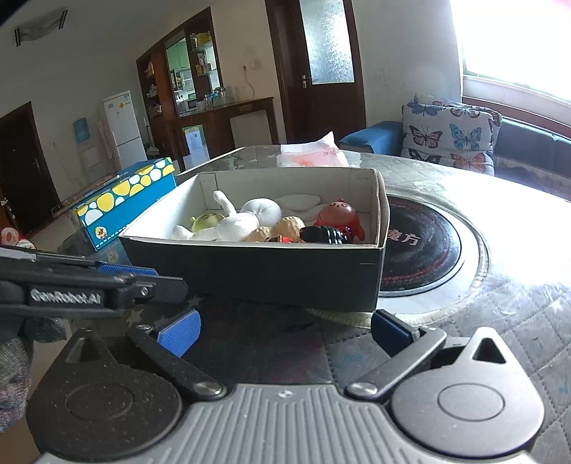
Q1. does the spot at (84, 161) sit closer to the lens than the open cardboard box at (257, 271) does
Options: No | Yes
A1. No

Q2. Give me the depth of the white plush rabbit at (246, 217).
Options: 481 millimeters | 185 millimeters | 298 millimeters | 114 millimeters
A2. 298 millimeters

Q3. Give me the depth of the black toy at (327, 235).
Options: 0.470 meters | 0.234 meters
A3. 0.234 meters

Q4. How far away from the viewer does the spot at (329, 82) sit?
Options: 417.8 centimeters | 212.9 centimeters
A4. 212.9 centimeters

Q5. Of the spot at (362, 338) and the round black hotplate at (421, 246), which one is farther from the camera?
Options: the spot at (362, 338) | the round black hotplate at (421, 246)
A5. the round black hotplate at (421, 246)

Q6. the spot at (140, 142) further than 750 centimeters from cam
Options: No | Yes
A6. No

